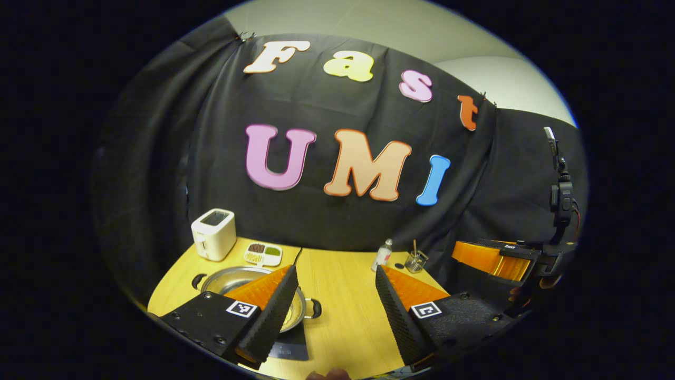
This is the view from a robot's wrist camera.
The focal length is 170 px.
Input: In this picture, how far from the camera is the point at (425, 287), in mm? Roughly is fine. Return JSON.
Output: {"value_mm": 93}
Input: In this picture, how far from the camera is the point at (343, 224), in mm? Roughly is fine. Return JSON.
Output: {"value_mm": 751}
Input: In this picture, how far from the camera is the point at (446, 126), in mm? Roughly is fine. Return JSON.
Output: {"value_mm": 682}
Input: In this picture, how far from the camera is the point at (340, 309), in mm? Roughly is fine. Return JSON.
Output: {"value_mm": 423}
